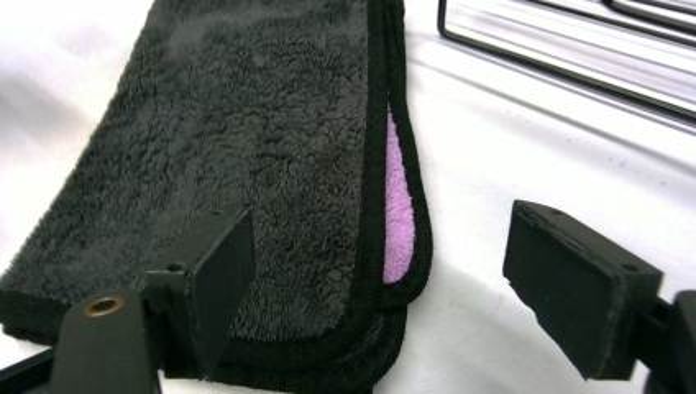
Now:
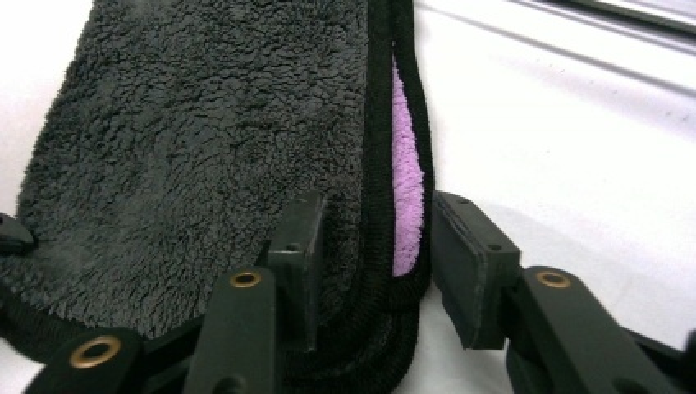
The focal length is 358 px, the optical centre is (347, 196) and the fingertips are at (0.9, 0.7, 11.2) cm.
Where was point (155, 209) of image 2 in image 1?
[182, 222]
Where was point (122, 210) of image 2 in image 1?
[154, 222]
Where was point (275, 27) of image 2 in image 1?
[290, 74]
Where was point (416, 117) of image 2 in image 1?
[406, 153]
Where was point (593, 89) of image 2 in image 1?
[551, 137]
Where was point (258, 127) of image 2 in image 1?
[274, 157]
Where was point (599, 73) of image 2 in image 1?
[557, 123]
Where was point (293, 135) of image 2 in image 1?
[303, 165]
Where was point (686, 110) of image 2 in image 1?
[624, 157]
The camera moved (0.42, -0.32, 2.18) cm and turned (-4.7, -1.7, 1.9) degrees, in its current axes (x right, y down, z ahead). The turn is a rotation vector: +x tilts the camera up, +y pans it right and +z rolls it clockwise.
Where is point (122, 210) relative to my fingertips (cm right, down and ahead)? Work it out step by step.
In image 1: (154, 222)
Lens distortion: small
Corrected for the turn = (154, 222) rotated by (4.7, 1.7, -1.9) degrees = (169, 199)
Parallax in x = 169 - 122 = 47 px
Pixels from centre = 169 - 347 = -178 px
Depth = (focal length * move right - pixels from centre * move ahead) / parallax = (358 * 0.42 - (-178) * 2.18) / 47 = (150.36 - (-388.04)) / 47 = 538.4 / 47 = 11.5 cm
Right of the camera = (x - centre x) * depth / focal length = (122 - 347) * 11.5 / 358 = -7.2 cm
Down from the camera = (y - centre y) * depth / focal length = (210 - 196) * 11.5 / 358 = 0.4 cm
From the fingertips = (right, down, depth) - fingertips = (-7.2, 0.4, 11.5) - (0.9, 0.7, 11.2) = (-8.1, -0.3, 0.3) cm
Between the fingers? no
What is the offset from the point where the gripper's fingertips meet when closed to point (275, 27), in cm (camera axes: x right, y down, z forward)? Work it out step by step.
In image 1: (290, 74)
Lens distortion: small
Corrected for the turn = (290, 74) rotated by (4.7, 1.7, -1.9) degrees = (295, 43)
Parallax in x = 295 - 275 = 20 px
Pixels from centre = 295 - 347 = -52 px
Depth = (focal length * move right - pixels from centre * move ahead) / parallax = (358 * 0.42 - (-52) * 2.18) / 20 = (150.36 - (-113.36)) / 20 = 263.72 / 20 = 13.2 cm
Right of the camera = (x - centre x) * depth / focal length = (275 - 347) * 13.2 / 358 = -2.7 cm
Down from the camera = (y - centre y) * depth / focal length = (27 - 196) * 13.2 / 358 = -6.2 cm
From the fingertips = (right, down, depth) - fingertips = (-2.7, -6.2, 13.2) - (0.9, 0.7, 11.2) = (-3.6, -6.9, 2.0) cm
Between the fingers? no
